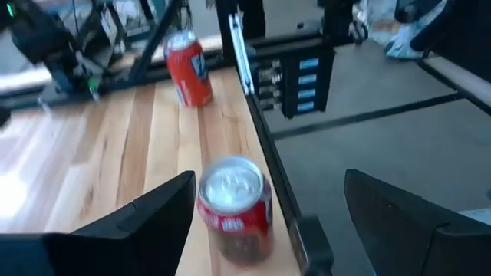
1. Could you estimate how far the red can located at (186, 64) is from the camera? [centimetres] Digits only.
41.3
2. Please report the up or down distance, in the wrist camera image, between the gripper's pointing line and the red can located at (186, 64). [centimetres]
up 3.2
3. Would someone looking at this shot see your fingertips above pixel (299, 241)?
yes
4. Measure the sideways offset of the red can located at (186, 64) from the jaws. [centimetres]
left 11.2
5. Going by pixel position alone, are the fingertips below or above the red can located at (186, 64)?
below
